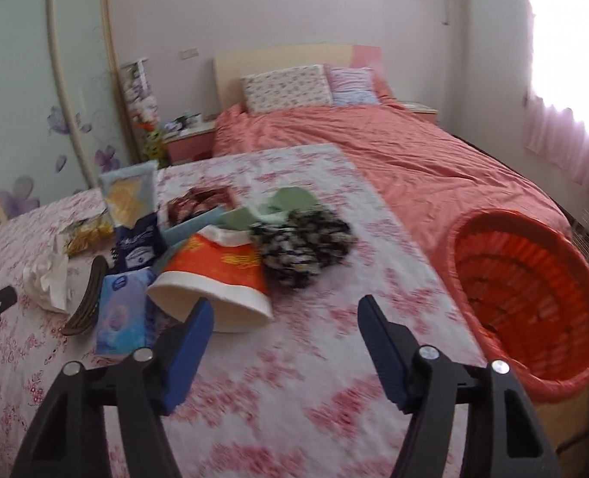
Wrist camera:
[request] Point to a blue tissue pack. Answer missing if you can't see it.
[reply] [120, 312]
[request] Depth estimate for pixel [487, 287], please.
[reply] 36.1 cm
[request] Locate a black-and-white scrunchie with one point. Answer missing if you can't see it.
[reply] [302, 245]
[request] what's the real distance pixel [446, 50] to the orange-and-white paper cup at [220, 277]
Answer missing if you can't see it.
[reply] 323.9 cm
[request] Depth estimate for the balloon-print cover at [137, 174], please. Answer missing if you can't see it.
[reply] missing
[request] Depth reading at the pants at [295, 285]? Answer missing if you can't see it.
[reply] missing
[request] Given the salmon cover at [396, 159] and pixel [425, 277], return the one farther from the camera. Answer missing if you can't see it.
[reply] the salmon cover at [396, 159]
